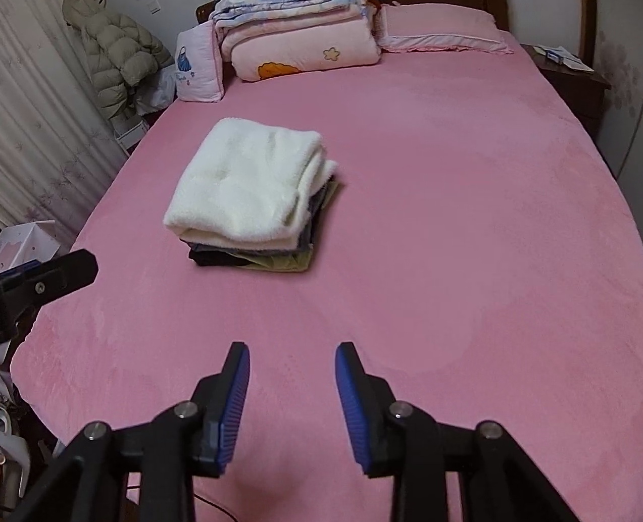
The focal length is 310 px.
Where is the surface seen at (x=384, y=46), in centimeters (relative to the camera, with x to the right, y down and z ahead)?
(30.7, -96.2, 111.9)

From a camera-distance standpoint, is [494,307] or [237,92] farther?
[237,92]

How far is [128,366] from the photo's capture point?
1.748 feet

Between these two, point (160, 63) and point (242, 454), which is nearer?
point (242, 454)

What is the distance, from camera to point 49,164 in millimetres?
1235

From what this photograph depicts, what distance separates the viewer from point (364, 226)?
608mm

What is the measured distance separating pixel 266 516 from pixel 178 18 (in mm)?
2438

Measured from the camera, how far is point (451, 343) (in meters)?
0.44

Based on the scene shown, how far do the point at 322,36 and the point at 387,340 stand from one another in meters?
1.12

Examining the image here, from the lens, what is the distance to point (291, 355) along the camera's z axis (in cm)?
47.5

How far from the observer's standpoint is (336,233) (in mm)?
612

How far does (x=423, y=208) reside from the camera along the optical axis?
60.5 centimetres

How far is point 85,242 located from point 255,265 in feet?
2.44

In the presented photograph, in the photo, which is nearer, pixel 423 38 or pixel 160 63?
pixel 423 38

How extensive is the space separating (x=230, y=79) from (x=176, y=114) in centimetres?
31.0

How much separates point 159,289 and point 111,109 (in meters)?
1.53

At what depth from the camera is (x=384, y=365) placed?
0.44 meters

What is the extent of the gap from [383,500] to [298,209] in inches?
18.80

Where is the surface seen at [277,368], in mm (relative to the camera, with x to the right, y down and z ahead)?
(-68, 172, 466)

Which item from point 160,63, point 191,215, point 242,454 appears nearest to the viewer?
point 242,454

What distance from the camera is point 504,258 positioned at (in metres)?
0.49

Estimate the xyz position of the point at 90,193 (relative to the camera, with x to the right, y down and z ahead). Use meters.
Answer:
(-1.506, -0.467, 1.564)

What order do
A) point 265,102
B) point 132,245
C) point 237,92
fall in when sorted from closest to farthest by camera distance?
point 132,245, point 265,102, point 237,92
